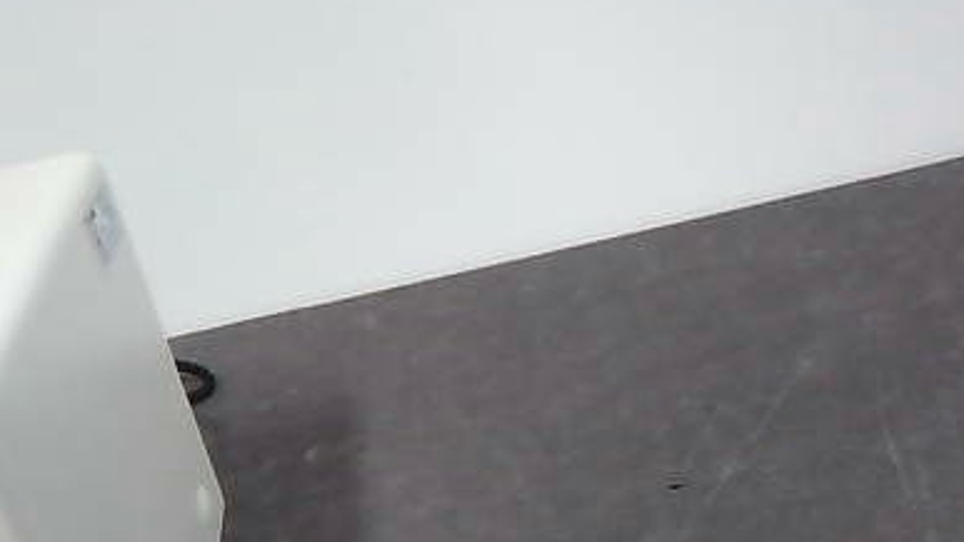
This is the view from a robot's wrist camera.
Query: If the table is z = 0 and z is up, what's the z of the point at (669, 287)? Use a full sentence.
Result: Measured up from the table, the point at (669, 287) is at 0 mm.
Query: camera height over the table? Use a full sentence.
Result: The lens's height over the table is 308 mm.
